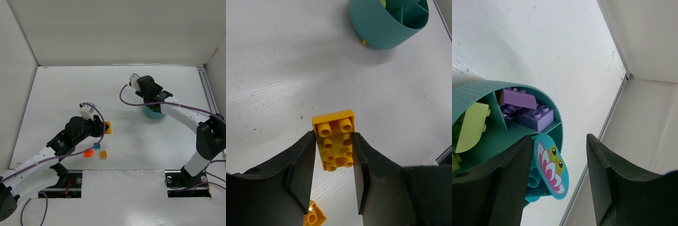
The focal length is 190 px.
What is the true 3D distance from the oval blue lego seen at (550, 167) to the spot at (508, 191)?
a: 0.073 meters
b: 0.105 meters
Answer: a
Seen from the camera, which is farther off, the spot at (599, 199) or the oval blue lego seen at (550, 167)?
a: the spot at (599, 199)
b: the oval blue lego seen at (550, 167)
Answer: b
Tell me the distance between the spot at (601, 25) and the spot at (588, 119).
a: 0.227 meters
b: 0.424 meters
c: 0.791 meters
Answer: a
